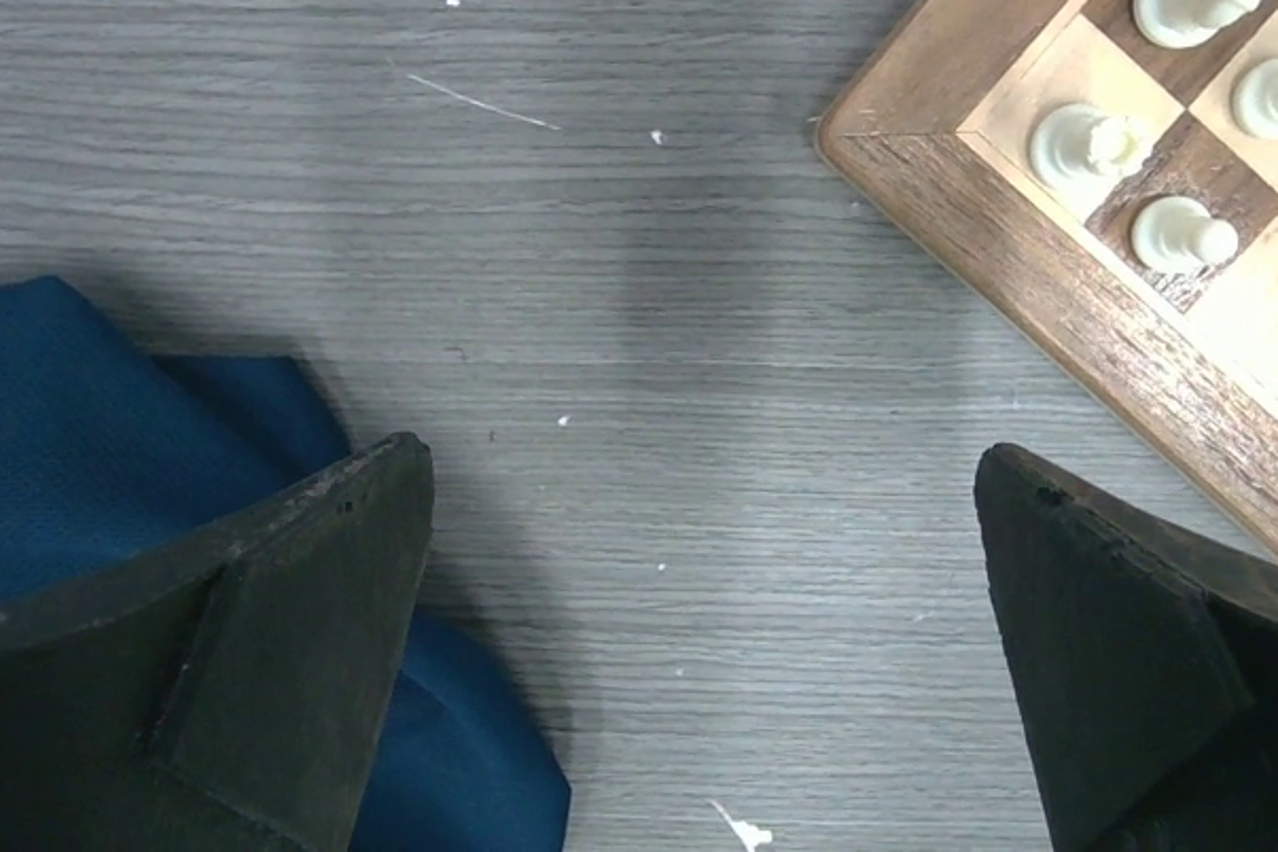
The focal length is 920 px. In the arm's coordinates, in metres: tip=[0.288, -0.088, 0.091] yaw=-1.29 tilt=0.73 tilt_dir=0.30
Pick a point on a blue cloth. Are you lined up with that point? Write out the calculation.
Blue cloth: at (32, 450)
Going straight down, the gripper lands at: (709, 376)
Offset right in the picture ≈ -0.135 m
Offset up in the picture ≈ -0.008 m
Picture right, in the arm's axes = (cos(yaw), sin(yaw)) = (cos(-1.29), sin(-1.29)) = (0.277, -0.961)
Picture up, in the arm's axes = (-sin(yaw), cos(yaw)) = (0.961, 0.277)
Move = offset right * picture right + offset up * picture up = -0.135 * (0.277, -0.961) + (-0.008) * (0.961, 0.277) = (-0.045, 0.128) m
New position = tip + move = (0.288, -0.088) + (-0.045, 0.128) = (0.243, 0.040) m
Distance to move = sqrt((-0.045)^2 + 0.128^2) = 0.136 m
Lined up (within 0.02 m)? 0.136 >= 0.02, so no
